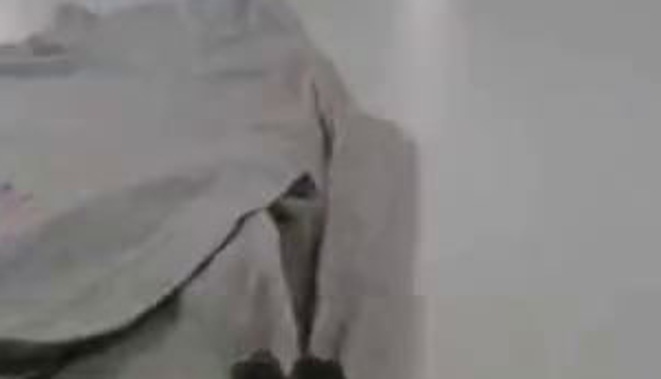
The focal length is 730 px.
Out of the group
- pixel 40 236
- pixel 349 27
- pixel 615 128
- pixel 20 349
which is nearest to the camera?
pixel 20 349

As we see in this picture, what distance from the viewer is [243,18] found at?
535 millimetres

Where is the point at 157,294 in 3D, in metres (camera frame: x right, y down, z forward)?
(-0.063, 0.038, 0.260)

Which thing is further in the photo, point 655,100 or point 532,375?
point 655,100

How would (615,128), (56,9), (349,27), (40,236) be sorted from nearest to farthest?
1. (40,236)
2. (615,128)
3. (349,27)
4. (56,9)

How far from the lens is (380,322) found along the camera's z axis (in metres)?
0.27

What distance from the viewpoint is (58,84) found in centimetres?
46.2

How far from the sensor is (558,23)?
0.52 m

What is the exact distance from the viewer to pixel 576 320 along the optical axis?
27.6cm

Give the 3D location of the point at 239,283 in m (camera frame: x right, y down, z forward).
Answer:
(-0.034, 0.034, 0.264)

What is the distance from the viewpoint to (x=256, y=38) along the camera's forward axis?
19.61 inches

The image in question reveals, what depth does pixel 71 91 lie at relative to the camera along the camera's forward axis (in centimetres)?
45.1

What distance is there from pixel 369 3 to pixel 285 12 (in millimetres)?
71

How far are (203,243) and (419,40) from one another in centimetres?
27.7

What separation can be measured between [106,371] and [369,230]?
0.13 m

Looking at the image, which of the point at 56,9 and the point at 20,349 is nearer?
the point at 20,349

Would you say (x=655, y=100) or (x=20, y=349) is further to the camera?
(x=655, y=100)

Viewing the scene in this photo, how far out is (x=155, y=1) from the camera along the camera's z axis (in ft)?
1.95

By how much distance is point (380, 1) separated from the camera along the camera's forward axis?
575 mm

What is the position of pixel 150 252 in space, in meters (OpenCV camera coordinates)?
(-0.071, 0.025, 0.284)

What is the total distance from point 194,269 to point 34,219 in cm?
9.7

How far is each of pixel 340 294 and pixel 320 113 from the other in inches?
5.45

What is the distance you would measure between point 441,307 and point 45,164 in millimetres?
220
